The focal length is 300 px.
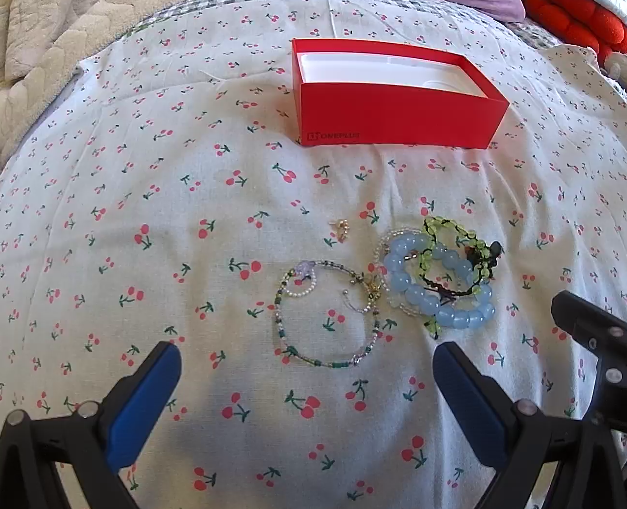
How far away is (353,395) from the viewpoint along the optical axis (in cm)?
14.1

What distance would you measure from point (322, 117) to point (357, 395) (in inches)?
7.16

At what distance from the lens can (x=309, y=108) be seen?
0.632 feet

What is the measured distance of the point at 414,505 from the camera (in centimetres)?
10.8

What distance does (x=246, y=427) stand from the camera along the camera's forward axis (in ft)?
0.426

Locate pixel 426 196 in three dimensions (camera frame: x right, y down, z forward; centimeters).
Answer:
(8.1, -4.2, 20.1)

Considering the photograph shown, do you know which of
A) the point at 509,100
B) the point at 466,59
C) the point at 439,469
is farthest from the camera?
the point at 509,100

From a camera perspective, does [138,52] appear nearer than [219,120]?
No

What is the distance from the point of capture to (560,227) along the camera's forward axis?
0.188 metres

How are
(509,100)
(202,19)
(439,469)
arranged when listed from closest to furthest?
(439,469), (509,100), (202,19)

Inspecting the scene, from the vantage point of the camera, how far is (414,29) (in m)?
0.330

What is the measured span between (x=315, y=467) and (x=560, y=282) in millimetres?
205

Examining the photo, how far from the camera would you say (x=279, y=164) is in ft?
0.675

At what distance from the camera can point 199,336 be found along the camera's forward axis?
0.497 ft

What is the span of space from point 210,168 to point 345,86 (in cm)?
11.1

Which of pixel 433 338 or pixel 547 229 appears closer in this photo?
pixel 433 338

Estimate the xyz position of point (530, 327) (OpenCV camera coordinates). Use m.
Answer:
(0.145, 0.048, 0.157)

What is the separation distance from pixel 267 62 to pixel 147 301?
0.270m

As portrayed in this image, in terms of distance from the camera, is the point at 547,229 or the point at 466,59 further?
the point at 466,59

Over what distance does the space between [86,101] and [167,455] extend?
447 mm

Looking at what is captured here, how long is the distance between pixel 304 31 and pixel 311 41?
149 mm

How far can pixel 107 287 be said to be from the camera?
162mm

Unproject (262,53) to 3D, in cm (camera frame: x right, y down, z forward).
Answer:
(-5.6, -23.1, 28.3)
